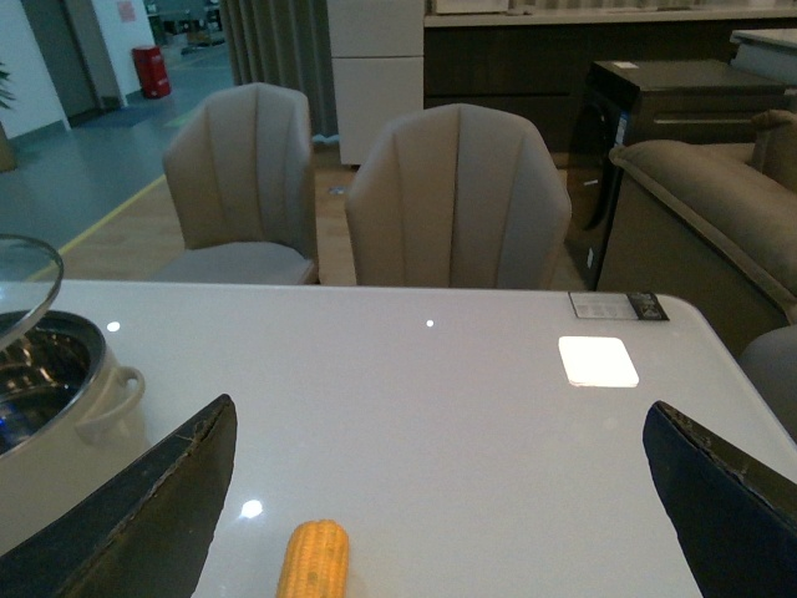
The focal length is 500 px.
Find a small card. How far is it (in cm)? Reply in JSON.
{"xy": [620, 307], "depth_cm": 78.1}
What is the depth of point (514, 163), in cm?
100.5
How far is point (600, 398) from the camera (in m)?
0.617
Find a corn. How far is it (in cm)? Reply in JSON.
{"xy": [314, 562], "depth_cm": 37.6}
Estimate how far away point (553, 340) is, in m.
0.715
